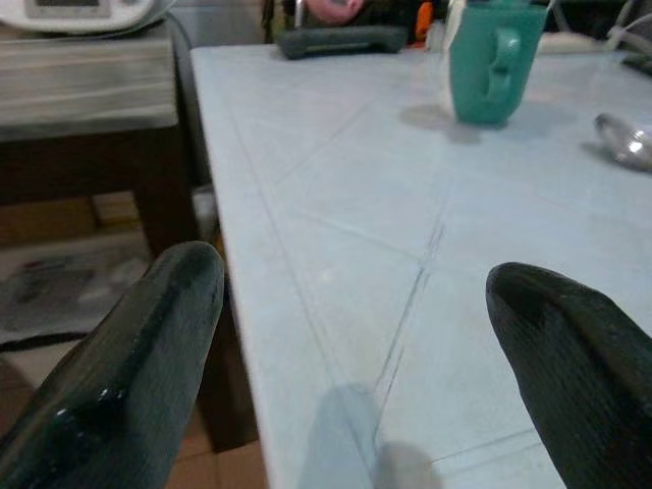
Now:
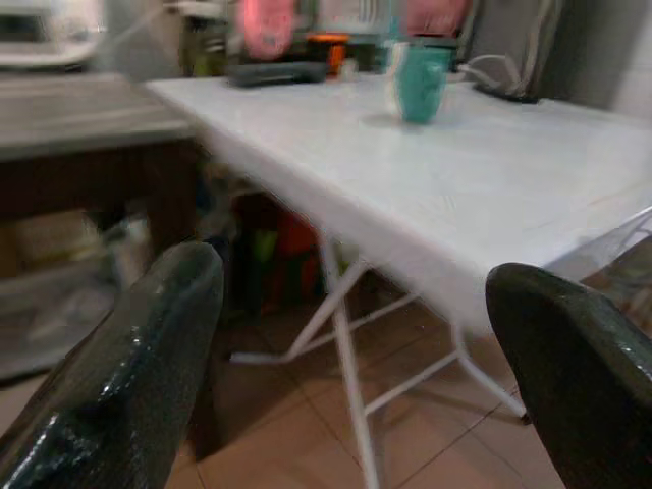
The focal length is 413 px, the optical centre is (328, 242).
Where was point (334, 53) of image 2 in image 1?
[422, 13]
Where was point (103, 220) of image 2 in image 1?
hidden
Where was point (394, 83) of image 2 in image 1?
[446, 62]
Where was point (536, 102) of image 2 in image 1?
out of view
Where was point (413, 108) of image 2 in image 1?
[467, 103]
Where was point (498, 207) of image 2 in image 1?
hidden
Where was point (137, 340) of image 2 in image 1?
on the gripper
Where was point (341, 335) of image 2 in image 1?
hidden
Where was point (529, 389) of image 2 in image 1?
on the gripper
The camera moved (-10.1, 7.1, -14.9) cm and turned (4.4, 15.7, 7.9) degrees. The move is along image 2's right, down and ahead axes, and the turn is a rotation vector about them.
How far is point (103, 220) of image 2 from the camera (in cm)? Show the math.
Match in image 1: hidden, so can't triangulate
Estimated depth ≈ 104.5 cm
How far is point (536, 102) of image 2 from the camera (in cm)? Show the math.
Match in image 1: out of view, so can't triangulate
Estimated depth ≈ 77.5 cm
